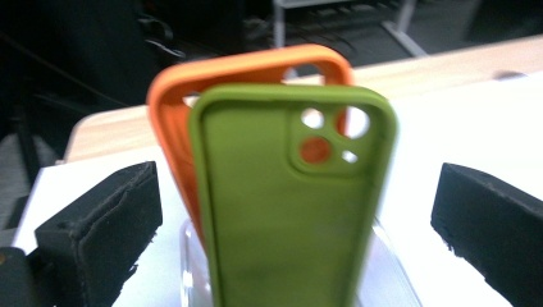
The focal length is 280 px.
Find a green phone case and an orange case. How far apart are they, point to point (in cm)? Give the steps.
Green phone case: pixel (291, 175), depth ≈ 11.0 cm
Orange case: pixel (260, 67), depth ≈ 9.2 cm
Gap across the image ≈ 3.9 cm
Depth gap = 11.0 - 9.2 = 1.8 cm
Straight-line distance = √(gap across the image² + depth gap²) = √(3.9² + 1.8²) = 4.3 cm
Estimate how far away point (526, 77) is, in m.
0.322
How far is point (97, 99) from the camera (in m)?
1.156
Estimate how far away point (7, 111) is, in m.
0.930
